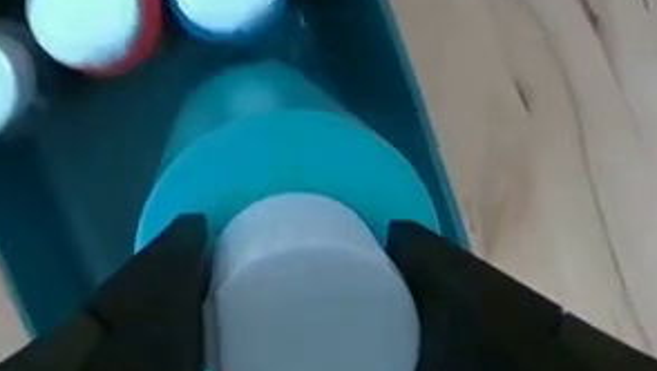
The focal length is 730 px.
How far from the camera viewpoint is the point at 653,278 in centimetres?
31.4

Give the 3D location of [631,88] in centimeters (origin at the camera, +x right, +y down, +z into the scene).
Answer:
(11.6, -3.9, 29.5)

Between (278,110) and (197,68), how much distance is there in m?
0.17

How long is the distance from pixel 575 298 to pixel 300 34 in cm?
15.5

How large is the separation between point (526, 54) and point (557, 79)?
0.052 feet

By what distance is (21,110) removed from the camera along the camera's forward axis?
0.573 feet

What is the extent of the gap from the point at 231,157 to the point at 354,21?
125 millimetres

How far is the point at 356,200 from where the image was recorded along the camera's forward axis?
110mm

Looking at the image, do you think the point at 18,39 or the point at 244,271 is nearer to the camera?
the point at 244,271

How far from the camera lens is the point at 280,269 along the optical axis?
0.08m

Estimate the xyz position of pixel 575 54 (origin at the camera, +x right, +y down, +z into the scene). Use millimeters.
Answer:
(94, -51, 289)

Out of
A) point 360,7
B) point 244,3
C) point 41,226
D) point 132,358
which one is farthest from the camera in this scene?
point 41,226

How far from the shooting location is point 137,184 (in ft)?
0.91

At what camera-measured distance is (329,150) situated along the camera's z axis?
11.0cm

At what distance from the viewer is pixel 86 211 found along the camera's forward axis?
0.28 m

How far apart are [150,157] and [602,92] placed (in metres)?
0.18

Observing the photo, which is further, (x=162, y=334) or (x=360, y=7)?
(x=360, y=7)

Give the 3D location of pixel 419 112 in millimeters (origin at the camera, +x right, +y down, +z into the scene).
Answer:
(24, -20, 200)

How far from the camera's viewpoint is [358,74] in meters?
0.24

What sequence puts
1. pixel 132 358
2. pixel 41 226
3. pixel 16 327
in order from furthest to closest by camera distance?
pixel 16 327
pixel 41 226
pixel 132 358

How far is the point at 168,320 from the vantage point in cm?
7.3

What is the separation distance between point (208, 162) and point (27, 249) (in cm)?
16.3

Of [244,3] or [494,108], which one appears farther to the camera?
[494,108]
